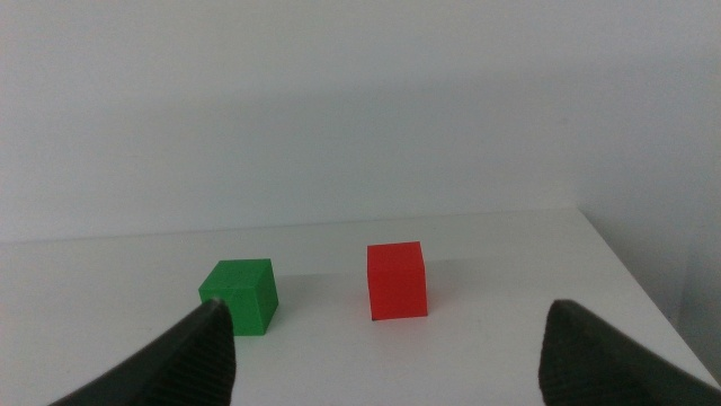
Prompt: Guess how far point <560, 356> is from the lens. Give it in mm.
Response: Roughly 109 millimeters

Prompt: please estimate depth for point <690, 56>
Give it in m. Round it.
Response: Roughly 0.56 meters

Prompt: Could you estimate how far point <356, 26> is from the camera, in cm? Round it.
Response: Roughly 57 centimeters

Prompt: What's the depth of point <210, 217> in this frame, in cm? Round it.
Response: Roughly 67 centimeters

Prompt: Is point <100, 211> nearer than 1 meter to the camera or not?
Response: Yes

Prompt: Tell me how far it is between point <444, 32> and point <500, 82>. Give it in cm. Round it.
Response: Roughly 9 centimeters

